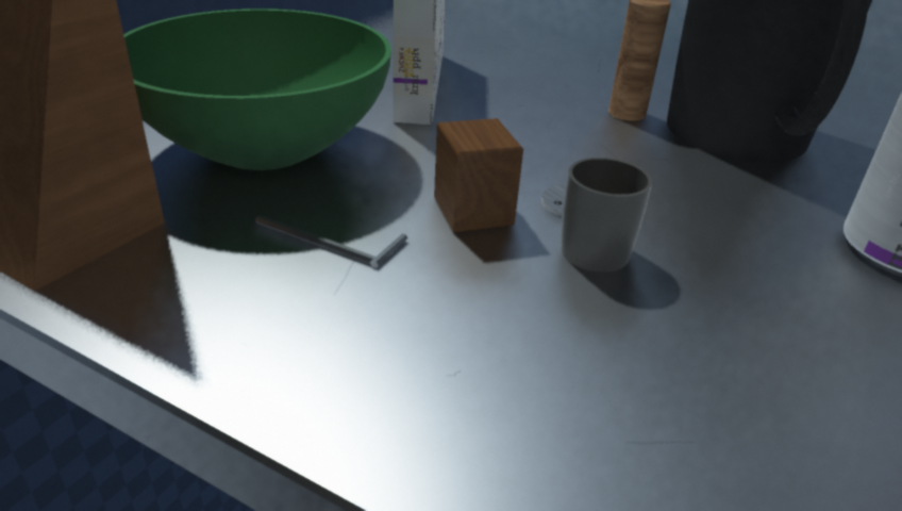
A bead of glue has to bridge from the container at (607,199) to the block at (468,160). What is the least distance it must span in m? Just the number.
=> 0.021
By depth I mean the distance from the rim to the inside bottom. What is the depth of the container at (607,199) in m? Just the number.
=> 0.034
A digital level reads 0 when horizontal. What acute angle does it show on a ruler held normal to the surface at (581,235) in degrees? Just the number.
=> 3
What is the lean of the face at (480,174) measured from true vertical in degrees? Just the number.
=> 0
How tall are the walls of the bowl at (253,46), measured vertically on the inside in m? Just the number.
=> 0.051
